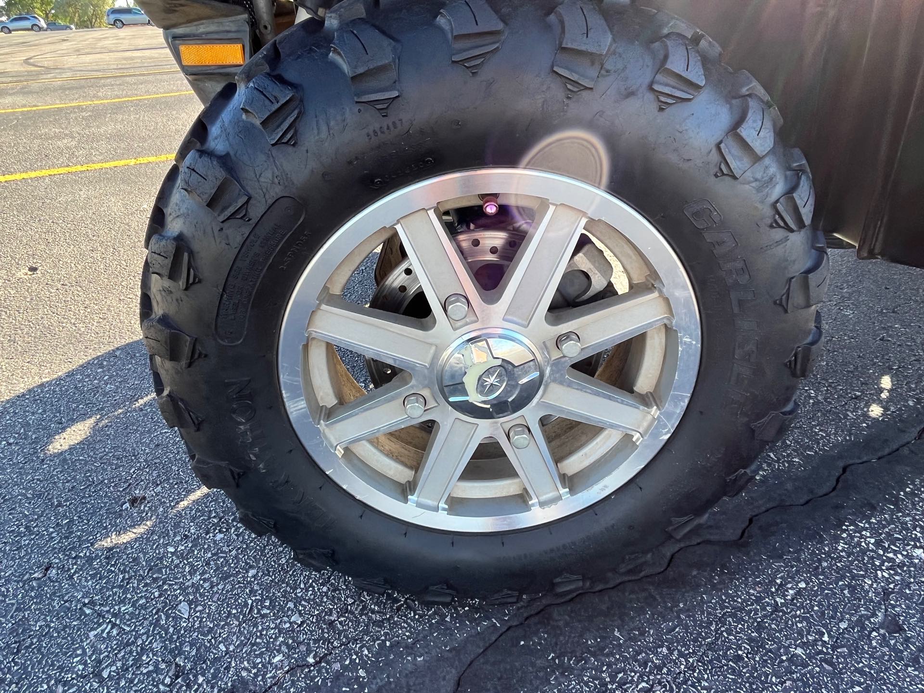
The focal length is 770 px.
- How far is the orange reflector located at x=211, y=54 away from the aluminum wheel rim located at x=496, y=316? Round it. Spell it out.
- Thirty-eight centimetres
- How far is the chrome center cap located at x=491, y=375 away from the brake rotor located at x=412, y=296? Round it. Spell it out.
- Fourteen centimetres
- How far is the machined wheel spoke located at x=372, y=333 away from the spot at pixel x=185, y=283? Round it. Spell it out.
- Sixteen centimetres
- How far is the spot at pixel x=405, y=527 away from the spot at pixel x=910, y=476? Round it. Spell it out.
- Sixty-one centimetres
